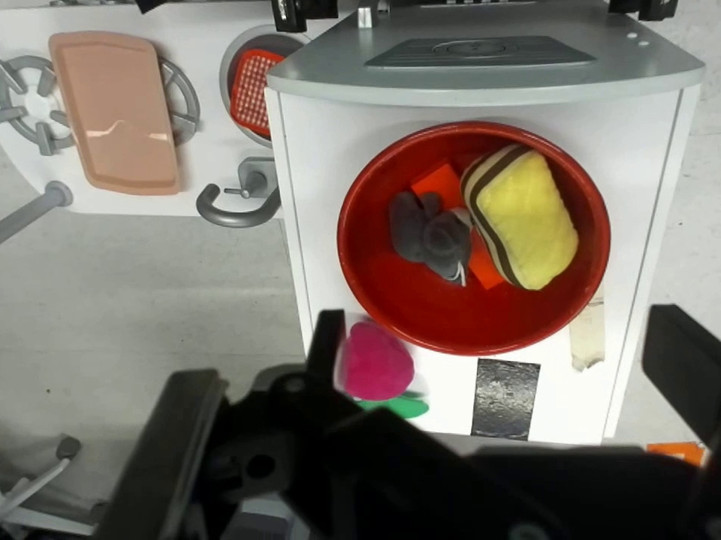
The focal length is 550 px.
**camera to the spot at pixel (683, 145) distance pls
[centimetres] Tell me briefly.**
The camera is 31.1 cm from the spot at pixel (683, 145).

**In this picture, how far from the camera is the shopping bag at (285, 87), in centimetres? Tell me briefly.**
I can't see the shopping bag here.

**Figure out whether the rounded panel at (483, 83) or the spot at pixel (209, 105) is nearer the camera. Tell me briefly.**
The rounded panel at (483, 83).

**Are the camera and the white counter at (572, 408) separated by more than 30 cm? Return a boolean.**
true

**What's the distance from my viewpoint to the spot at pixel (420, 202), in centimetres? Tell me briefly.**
The spot at pixel (420, 202) sits about 35.0 cm away.

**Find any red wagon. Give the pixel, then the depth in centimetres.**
I can't see the red wagon here.

